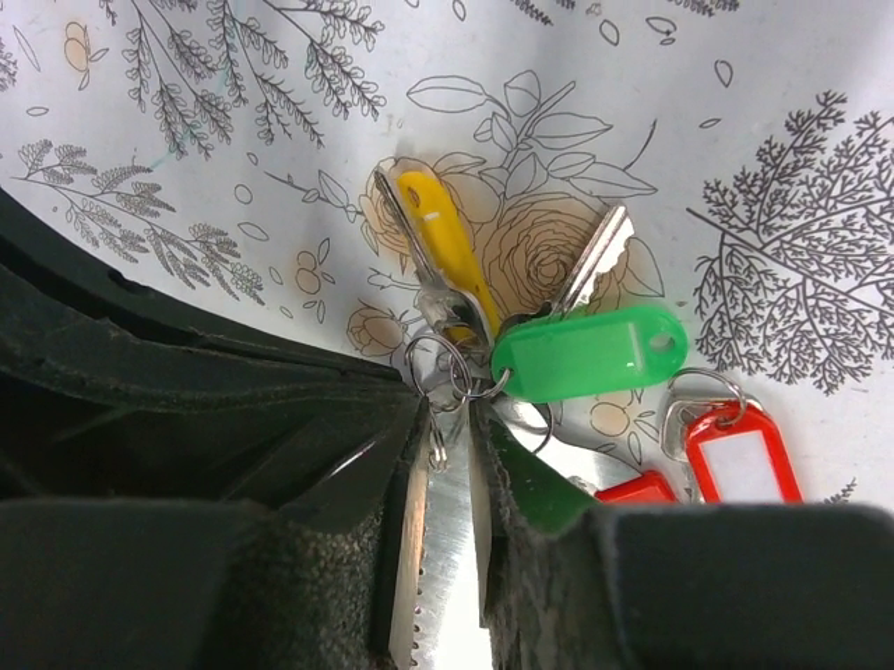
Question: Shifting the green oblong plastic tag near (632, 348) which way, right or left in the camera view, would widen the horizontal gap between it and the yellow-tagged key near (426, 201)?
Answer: right

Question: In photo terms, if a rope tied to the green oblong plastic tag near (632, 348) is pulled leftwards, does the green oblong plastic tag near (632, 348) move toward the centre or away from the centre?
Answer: toward the centre

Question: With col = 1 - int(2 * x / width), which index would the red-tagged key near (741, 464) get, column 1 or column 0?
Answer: column 0

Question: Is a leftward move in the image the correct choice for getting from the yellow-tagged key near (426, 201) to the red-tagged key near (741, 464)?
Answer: no

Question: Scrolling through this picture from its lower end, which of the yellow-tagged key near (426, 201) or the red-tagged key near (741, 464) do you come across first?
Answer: the red-tagged key

